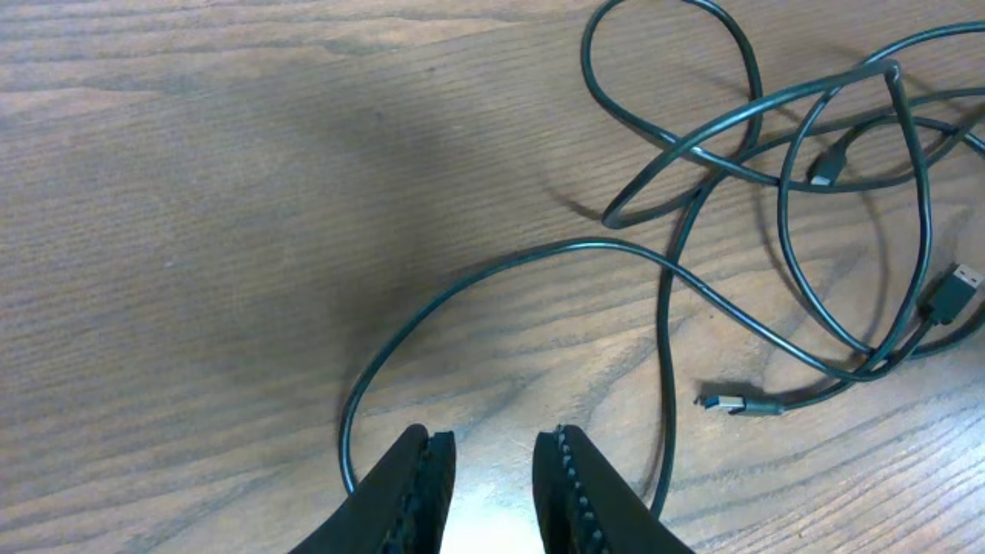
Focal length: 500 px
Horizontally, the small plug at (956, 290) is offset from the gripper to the right.
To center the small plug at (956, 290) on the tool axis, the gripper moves 24.4 cm to the right and 4.9 cm down.
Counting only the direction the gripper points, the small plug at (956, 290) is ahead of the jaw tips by 16.2 cm.
